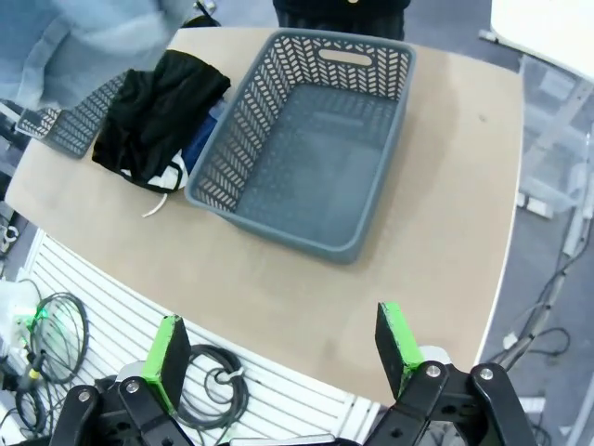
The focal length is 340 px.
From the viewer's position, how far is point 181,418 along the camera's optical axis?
1.863 feet

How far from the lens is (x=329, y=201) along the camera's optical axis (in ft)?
1.60

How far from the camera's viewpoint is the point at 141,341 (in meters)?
0.65

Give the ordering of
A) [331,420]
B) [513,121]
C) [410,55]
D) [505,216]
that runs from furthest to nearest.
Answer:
[331,420] → [513,121] → [505,216] → [410,55]

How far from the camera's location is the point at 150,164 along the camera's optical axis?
1.701 feet

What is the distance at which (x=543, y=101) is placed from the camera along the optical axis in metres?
1.33

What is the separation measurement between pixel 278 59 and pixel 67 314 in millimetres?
784

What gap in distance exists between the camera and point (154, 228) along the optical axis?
550mm

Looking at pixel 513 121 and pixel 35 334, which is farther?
pixel 35 334

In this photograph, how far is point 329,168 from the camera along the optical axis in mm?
504

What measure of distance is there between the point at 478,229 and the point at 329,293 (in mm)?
230

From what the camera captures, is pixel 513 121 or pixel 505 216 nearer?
pixel 505 216

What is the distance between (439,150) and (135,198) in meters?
0.54

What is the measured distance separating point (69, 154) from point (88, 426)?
0.79 metres

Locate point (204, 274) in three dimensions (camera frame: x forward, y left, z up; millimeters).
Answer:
(503, 142, -68)

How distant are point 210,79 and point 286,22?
1.377ft

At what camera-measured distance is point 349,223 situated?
47.1cm

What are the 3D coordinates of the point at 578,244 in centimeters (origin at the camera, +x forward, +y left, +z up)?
(112.7, -125.1, -6.6)

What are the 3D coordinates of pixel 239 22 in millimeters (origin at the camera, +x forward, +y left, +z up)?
(1990, 394, 1416)

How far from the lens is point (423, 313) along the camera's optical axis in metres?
0.41

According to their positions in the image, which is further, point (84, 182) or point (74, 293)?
point (74, 293)

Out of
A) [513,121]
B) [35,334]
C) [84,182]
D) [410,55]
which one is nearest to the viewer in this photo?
[410,55]

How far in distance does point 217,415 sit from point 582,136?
176.7 centimetres
